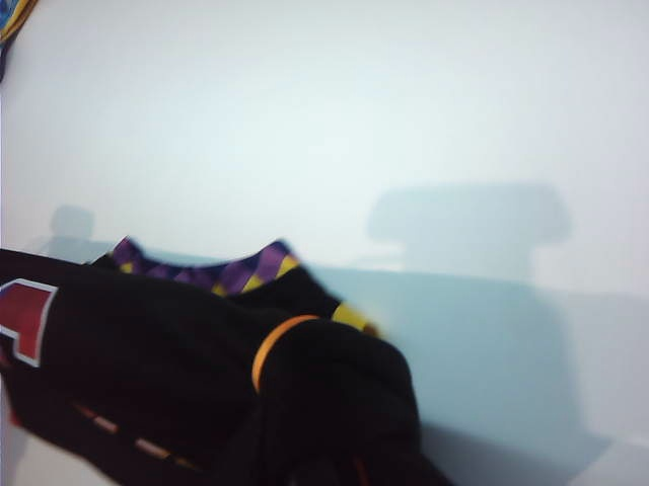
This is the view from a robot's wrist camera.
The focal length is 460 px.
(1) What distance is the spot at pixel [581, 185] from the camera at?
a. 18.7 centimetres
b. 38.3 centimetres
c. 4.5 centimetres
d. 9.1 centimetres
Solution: a. 18.7 centimetres
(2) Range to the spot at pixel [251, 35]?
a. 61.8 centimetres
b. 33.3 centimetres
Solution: b. 33.3 centimetres
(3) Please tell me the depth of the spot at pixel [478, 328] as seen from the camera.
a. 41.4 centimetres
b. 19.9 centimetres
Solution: b. 19.9 centimetres
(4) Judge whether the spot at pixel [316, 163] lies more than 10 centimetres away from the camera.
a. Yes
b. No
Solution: a. Yes
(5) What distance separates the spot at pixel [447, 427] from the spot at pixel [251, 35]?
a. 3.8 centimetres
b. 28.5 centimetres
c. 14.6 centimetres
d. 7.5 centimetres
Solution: b. 28.5 centimetres
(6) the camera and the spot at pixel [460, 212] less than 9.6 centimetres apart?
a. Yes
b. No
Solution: b. No
